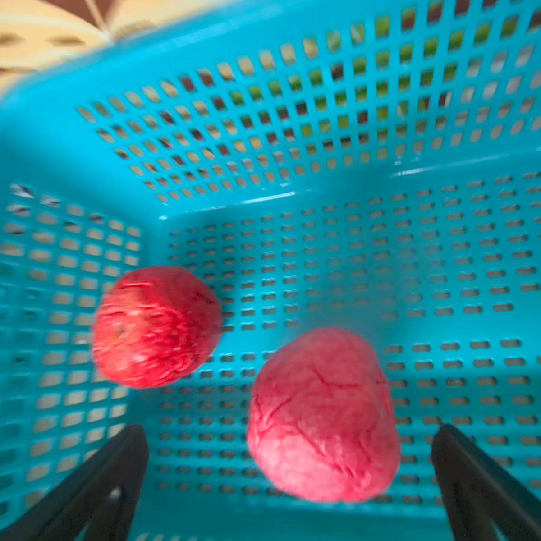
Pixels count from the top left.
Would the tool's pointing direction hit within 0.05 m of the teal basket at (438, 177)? no
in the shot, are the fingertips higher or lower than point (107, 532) In the shot, the fingertips appear higher than point (107, 532).
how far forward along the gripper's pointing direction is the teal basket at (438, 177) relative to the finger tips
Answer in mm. That'd be 138 mm.
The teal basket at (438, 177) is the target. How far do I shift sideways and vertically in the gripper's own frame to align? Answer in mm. Go 95 mm right and 50 mm up.
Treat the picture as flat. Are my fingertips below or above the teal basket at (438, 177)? The fingertips appear below the teal basket at (438, 177) in the picture.
